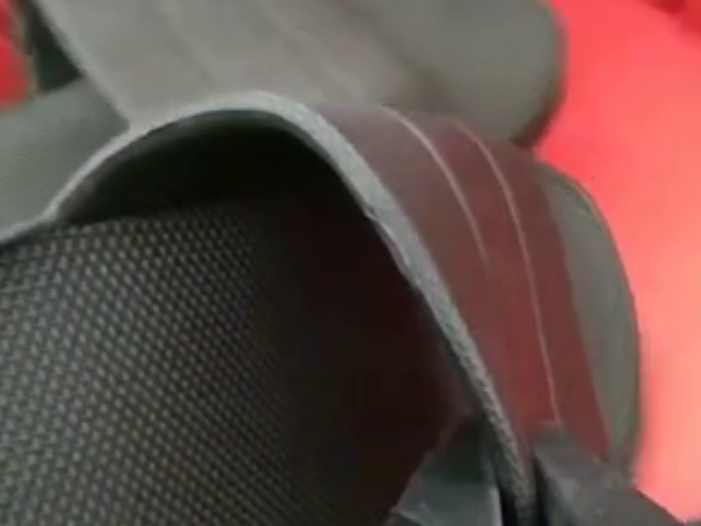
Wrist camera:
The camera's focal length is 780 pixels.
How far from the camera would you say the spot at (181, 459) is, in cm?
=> 12.5 centimetres.
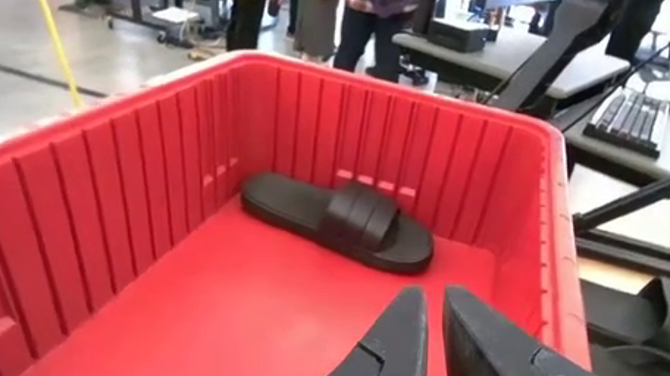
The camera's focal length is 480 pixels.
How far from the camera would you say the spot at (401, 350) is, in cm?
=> 7.0 centimetres.
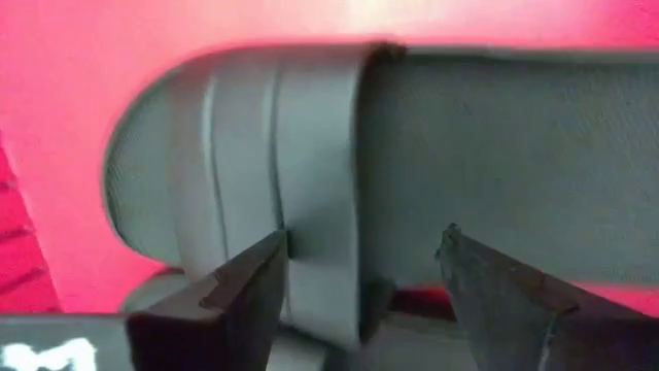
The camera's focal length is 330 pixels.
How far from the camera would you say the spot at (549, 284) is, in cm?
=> 6.8 centimetres.
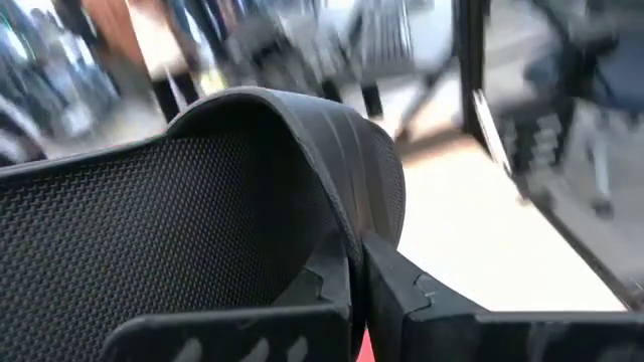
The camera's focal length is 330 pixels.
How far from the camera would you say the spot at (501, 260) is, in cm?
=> 51.3 centimetres.
